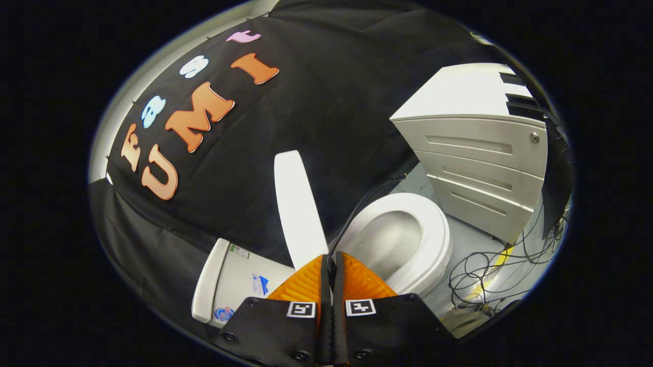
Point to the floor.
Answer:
[469, 244]

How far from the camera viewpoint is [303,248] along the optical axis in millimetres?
141

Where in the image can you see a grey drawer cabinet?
(479, 167)

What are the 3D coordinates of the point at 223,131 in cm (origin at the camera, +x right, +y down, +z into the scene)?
(-58.6, -36.7, 71.4)

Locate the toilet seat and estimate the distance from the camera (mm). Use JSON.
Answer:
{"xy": [439, 239], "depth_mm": 276}

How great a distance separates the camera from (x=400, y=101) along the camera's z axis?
0.949 m

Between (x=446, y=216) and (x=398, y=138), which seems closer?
(x=446, y=216)

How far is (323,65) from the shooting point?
0.750 metres

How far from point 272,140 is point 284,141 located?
6.8cm

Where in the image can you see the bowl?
[396,239]

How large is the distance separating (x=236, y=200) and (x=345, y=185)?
69.0 cm

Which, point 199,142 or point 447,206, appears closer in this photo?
point 447,206

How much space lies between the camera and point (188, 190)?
0.746 metres

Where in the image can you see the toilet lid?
(298, 209)

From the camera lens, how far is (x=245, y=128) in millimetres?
753

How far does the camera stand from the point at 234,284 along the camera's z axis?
295 millimetres

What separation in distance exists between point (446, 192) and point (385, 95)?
0.852 metres

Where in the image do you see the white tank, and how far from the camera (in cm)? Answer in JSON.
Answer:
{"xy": [234, 282], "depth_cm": 30.4}

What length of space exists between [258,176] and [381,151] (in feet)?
2.590

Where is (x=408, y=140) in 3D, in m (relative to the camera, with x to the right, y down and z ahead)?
(0.233, -0.170, 0.445)

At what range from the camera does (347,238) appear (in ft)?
1.505

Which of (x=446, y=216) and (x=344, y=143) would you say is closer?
(x=446, y=216)

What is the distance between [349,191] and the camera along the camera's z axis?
3.602 feet
